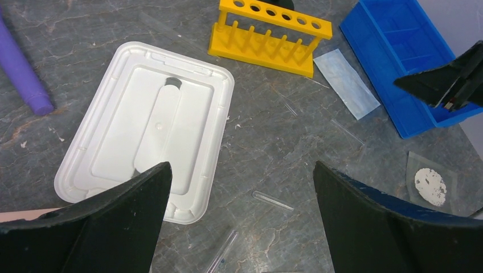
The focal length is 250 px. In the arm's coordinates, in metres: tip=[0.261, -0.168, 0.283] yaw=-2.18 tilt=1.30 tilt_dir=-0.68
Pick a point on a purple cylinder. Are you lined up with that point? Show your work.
Purple cylinder: at (14, 63)
Spot straight below the gripper: (200, 213)
Offset right in the picture ~ -0.295 m
Offset up in the picture ~ 0.206 m
Picture right, in the arm's axes = (cos(yaw), sin(yaw)) = (cos(-2.18), sin(-2.18)) = (-0.572, -0.820)
Picture up, in the arm's axes = (-sin(yaw), cos(yaw)) = (0.820, -0.572)
Move = offset right * picture right + offset up * picture up = -0.295 * (-0.572, -0.820) + 0.206 * (0.820, -0.572) = (0.338, 0.124) m
Target = tip + move = (0.261, -0.168) + (0.338, 0.124) = (0.599, -0.044) m
Distance to move = sqrt(0.338**2 + 0.124**2) = 0.360 m
Lined up (within 0.02 m)? 0.360 >= 0.02, so no
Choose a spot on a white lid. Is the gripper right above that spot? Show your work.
White lid: at (151, 123)
Spot straight below the gripper: (200, 213)
Offset right in the picture ~ -0.091 m
Offset up in the picture ~ 0.145 m
Picture right, in the arm's axes = (cos(yaw), sin(yaw)) = (cos(-2.18), sin(-2.18)) = (-0.572, -0.820)
Picture up, in the arm's axes = (-sin(yaw), cos(yaw)) = (0.820, -0.572)
Move = offset right * picture right + offset up * picture up = -0.091 * (-0.572, -0.820) + 0.145 * (0.820, -0.572) = (0.171, -0.008) m
Target = tip + move = (0.261, -0.168) + (0.171, -0.008) = (0.432, -0.176) m
Distance to move = sqrt(0.171**2 + (-0.008)**2) = 0.171 m
Lined up (within 0.02 m)? 0.171 >= 0.02, so no
